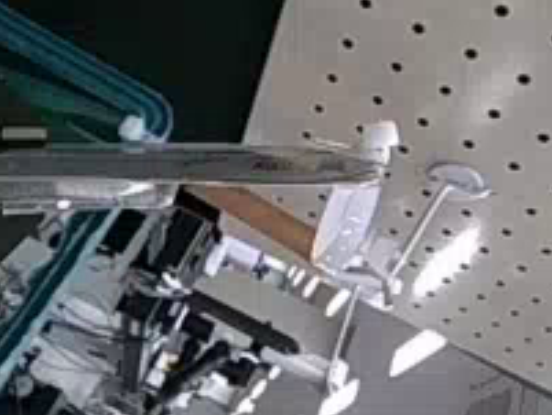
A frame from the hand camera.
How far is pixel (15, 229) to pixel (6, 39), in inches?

4.6

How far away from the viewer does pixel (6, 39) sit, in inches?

8.7

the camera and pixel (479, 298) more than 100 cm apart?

no

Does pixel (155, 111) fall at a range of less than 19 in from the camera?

yes

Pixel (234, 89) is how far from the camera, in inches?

17.1

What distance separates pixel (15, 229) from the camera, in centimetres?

13.7

